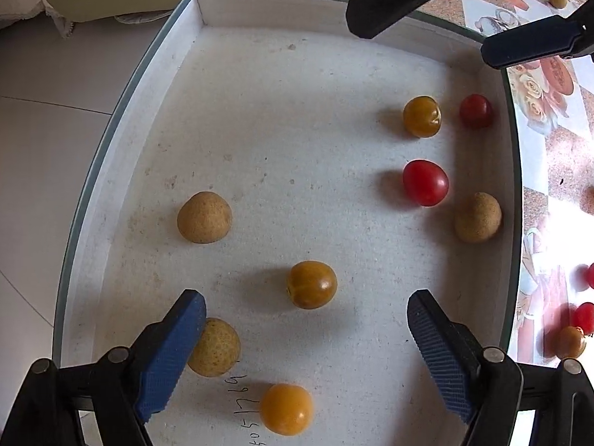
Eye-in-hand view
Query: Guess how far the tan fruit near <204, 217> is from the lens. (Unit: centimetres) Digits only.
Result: 12.7
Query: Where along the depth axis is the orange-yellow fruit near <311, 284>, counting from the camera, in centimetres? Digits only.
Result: 12.4
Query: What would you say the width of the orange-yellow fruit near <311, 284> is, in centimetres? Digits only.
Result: 2.2
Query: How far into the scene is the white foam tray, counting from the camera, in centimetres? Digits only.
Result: 17.0
